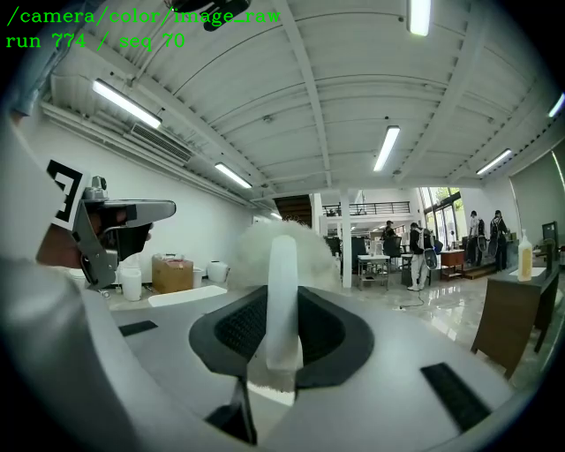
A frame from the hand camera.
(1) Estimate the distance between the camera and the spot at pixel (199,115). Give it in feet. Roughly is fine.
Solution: The spot at pixel (199,115) sits about 5 feet away.
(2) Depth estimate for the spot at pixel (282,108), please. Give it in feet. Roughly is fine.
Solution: The camera is 5 feet from the spot at pixel (282,108).
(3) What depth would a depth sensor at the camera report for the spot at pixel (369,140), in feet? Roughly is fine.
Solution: About 6 feet from the camera.
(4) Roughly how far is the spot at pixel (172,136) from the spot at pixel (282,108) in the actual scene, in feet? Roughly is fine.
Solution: Straight line: 7 feet.
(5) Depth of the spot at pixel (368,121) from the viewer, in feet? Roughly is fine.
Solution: Estimated at 5 feet.
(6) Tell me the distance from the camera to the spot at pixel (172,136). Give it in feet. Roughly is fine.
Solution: Somewhere near 6 feet.
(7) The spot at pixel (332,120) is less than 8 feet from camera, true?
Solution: Yes
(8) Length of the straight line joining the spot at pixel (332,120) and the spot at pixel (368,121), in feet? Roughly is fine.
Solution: Around 2 feet, point to point.
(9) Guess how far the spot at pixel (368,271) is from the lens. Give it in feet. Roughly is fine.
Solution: Maybe 10 feet.
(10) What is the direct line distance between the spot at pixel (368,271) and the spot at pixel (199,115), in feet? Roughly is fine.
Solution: Looks like 16 feet.
